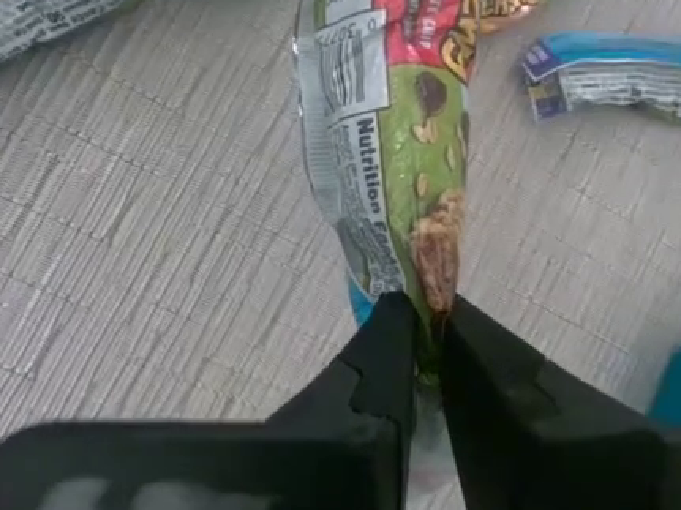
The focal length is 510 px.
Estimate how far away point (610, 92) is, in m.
0.21
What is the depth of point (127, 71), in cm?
18.2
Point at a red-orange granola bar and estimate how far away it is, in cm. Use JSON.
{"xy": [391, 127], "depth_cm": 8.9}
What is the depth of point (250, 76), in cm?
19.3
